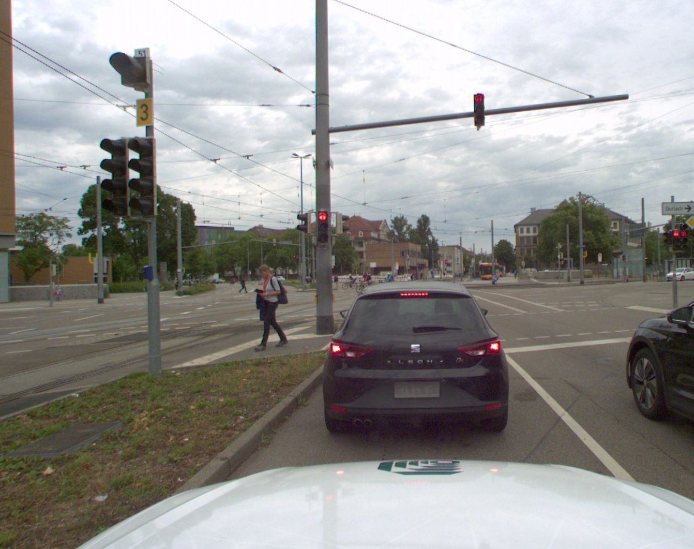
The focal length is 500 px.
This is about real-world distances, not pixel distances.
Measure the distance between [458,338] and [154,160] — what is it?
5.22 m

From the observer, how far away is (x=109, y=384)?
749 centimetres

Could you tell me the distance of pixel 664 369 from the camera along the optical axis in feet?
14.7

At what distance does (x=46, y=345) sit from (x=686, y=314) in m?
14.5

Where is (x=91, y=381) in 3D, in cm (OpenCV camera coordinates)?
(-393, 166, 855)

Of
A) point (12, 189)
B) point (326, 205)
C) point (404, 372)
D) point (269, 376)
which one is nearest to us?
point (404, 372)

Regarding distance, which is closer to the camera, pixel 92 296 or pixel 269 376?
pixel 269 376

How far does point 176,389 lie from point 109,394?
86cm

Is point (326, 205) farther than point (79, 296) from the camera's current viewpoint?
No

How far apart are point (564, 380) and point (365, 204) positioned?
22293 mm

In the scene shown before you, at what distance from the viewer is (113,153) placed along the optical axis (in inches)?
294

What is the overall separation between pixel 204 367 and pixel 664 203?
18.1 metres

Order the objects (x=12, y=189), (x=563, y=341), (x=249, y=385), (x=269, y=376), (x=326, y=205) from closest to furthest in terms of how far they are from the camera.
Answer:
(x=249, y=385), (x=269, y=376), (x=563, y=341), (x=326, y=205), (x=12, y=189)

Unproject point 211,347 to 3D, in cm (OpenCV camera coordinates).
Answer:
(-296, 164, 1193)

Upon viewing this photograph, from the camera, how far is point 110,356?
11.5m

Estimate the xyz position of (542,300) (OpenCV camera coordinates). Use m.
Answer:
(10.64, 1.40, 25.75)

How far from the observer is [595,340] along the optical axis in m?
10.7

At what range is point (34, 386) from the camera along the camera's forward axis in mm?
8441

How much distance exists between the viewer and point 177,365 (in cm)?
941

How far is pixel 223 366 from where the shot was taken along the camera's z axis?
866 centimetres

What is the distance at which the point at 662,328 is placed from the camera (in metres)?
4.54

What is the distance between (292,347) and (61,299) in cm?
4762

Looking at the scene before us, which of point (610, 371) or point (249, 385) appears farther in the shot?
point (610, 371)
